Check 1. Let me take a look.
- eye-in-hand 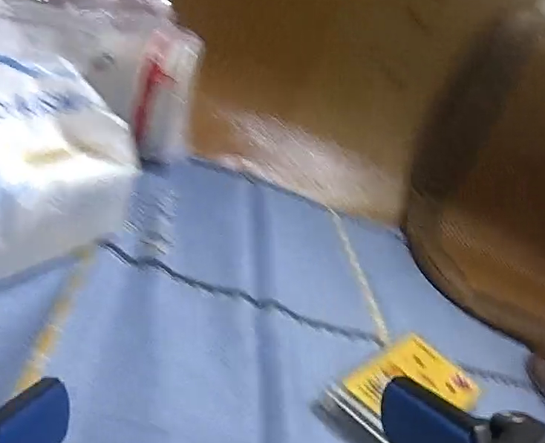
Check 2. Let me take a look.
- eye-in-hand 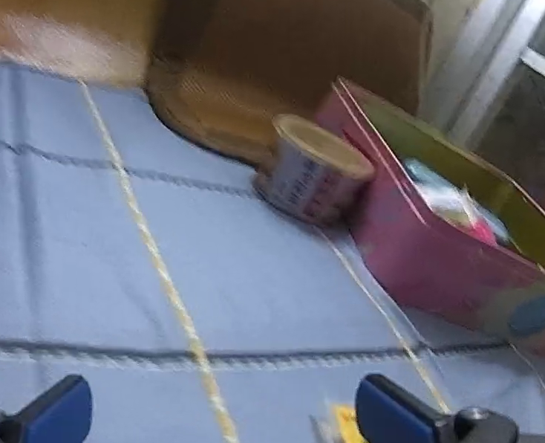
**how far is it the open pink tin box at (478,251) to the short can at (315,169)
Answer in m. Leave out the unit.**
0.134

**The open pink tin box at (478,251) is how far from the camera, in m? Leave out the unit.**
0.370

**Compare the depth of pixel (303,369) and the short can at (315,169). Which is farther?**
short can at (315,169)

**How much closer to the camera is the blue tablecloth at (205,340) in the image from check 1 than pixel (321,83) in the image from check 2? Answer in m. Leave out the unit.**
0.435

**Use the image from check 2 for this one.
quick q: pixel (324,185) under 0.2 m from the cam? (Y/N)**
N

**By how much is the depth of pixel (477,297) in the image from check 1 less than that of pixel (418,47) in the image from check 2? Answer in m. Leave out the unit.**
0.312

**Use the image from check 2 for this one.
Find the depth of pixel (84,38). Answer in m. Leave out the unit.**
0.518

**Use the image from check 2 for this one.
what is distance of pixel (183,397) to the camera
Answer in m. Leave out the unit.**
0.221

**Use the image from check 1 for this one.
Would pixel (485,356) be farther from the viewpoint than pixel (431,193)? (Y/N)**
N

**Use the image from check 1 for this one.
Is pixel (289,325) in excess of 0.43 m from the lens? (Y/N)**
N

